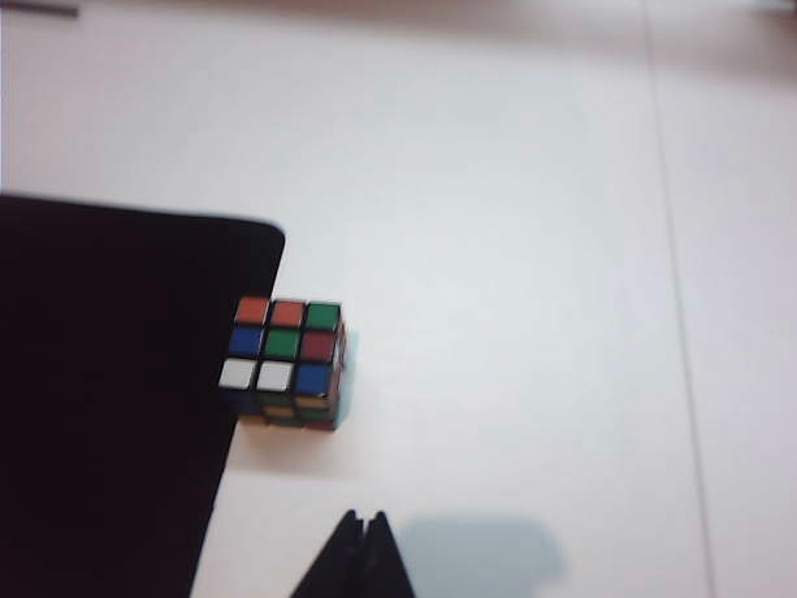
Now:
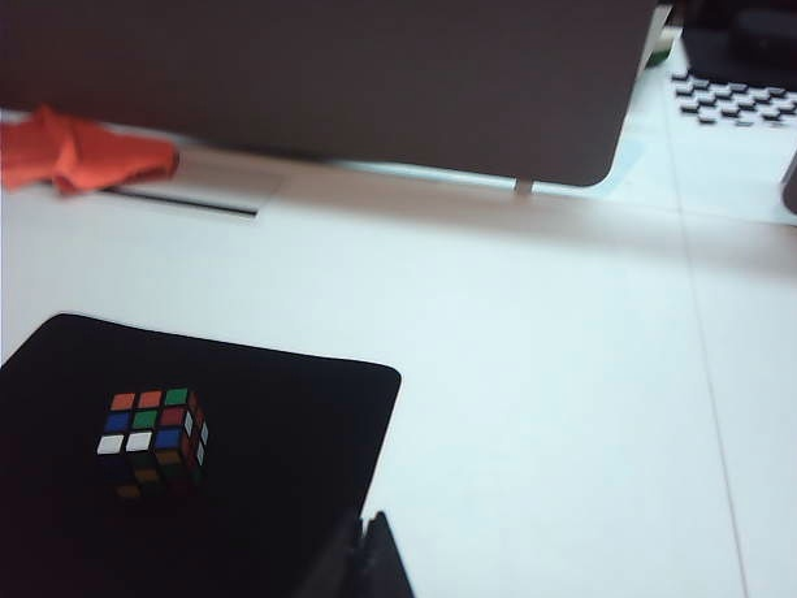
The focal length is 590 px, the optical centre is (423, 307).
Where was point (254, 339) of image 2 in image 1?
[83, 193]
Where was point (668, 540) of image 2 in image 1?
[609, 421]
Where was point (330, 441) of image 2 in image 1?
[193, 328]
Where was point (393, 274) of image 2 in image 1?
[272, 92]
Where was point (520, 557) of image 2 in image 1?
[434, 457]
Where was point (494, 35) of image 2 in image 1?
out of view
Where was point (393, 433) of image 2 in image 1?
hidden
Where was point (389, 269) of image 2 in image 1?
[267, 85]
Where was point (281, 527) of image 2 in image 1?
[130, 446]
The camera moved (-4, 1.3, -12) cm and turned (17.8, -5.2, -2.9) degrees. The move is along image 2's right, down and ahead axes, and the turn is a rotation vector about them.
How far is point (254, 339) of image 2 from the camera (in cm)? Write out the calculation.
Match in image 1: (83, 193)
Lens distortion: small
Without the rotation = (83, 193) rotated by (-17.8, 5.2, 2.9) degrees = (157, 364)
Disparity in x = 157 - 254 = -97 px
Pixels from centre = 157 - 423 = -266 px
Depth = (focal length * move right - pixels from centre * move ahead) / disparity = (590 * (-4) - (-266) * (-12)) / (-97) = (-2360 - 3192) / (-97) = -5552 / (-97) = 57.2 cm
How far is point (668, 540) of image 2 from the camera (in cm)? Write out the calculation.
Match in image 1: (609, 421)
Lens distortion: small
Without the rotation = (609, 421) rotated by (-17.8, 5.2, 2.9) degrees = (686, 652)
Disparity in y = 652 - 540 = 112 px
Pixels from centre = 652 - 307 = 345 px
Depth = (focal length * move down - pixels from centre * move ahead) / disparity = (590 * 1.3 - 345 * (-12)) / 112 = (767 - (-4140)) / 112 = 4907 / 112 = 43.8 cm
